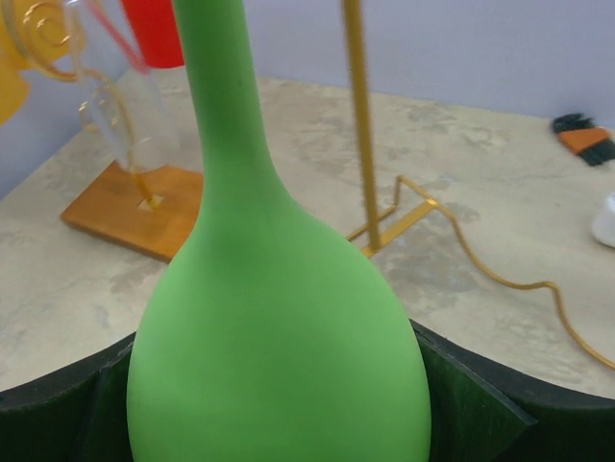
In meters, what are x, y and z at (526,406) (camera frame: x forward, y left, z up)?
(0.063, -0.033, -0.026)

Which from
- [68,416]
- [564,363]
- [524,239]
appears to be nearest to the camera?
[68,416]

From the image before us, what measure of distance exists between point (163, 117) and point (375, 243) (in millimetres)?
210

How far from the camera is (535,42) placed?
18.47 inches

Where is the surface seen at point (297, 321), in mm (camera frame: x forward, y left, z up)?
(72, 2, -16)

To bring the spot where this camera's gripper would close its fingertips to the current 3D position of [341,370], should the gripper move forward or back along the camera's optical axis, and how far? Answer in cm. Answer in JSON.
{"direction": "back", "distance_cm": 7.4}

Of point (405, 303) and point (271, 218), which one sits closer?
point (271, 218)

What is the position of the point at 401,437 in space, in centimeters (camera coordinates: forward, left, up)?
(8.2, -1.8, -4.1)

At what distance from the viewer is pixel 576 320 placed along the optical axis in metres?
0.36

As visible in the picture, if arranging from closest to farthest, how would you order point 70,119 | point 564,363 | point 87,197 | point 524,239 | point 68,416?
point 68,416 → point 564,363 → point 524,239 → point 87,197 → point 70,119

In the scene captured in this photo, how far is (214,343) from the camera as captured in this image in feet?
0.24

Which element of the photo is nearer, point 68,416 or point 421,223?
point 68,416

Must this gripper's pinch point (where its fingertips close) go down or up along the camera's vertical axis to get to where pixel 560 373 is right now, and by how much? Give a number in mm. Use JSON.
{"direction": "down", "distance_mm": 84}

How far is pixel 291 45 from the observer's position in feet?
2.01

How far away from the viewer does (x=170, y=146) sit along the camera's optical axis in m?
0.37

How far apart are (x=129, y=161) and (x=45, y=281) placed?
0.705 ft

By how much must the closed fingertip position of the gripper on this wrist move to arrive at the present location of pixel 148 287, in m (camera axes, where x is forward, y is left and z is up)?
(0.290, 0.162, -0.032)

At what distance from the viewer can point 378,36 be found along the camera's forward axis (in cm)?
54.4

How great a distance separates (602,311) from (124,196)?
1.663 feet

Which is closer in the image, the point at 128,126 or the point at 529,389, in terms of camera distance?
the point at 529,389

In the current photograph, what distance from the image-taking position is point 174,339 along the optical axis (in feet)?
0.25

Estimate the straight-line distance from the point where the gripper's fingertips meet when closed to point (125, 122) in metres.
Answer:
0.26

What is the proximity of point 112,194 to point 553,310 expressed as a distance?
0.49 m

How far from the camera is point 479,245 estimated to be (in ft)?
1.36

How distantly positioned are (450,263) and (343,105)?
289 millimetres

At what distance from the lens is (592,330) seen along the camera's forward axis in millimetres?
349

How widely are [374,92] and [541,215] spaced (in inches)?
11.20
